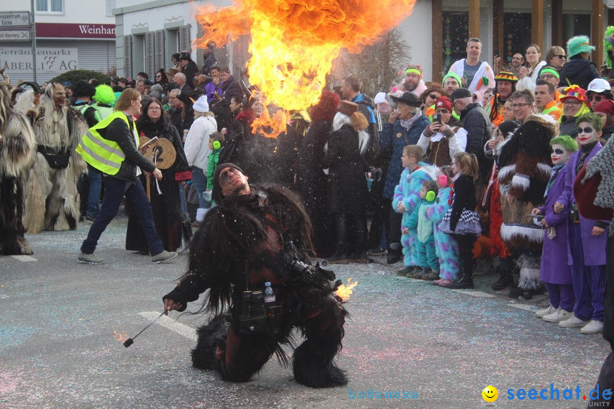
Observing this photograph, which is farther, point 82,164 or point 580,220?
point 82,164

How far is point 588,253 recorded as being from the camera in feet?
20.9

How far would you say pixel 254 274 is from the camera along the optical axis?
4.98 meters

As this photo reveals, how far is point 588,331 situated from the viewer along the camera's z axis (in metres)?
6.25

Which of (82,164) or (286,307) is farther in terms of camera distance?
(82,164)

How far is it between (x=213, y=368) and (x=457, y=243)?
3565 mm

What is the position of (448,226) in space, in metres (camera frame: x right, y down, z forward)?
(1.44, 0.22, 8.02)

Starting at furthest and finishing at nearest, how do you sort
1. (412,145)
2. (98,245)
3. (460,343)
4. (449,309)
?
(98,245) > (412,145) > (449,309) > (460,343)

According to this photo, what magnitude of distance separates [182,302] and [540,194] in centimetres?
392

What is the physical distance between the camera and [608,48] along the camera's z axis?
1143 centimetres

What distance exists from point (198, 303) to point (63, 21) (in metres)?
36.5

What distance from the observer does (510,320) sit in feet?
21.9

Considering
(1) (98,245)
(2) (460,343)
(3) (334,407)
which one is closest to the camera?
(3) (334,407)

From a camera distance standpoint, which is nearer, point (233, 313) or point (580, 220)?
point (233, 313)

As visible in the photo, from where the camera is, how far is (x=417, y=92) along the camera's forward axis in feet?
36.2

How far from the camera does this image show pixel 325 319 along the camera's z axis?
4957 mm

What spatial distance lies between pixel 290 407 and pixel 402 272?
14.2ft

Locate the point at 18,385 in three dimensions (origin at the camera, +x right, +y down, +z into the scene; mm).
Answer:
(-1863, 1173, 5094)

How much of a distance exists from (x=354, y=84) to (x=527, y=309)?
4065 mm

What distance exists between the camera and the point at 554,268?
22.1 ft

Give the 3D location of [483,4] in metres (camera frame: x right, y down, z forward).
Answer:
(4.69, -5.33, 20.98)

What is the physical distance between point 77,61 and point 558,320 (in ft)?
123

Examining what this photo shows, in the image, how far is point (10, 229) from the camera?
1013 centimetres
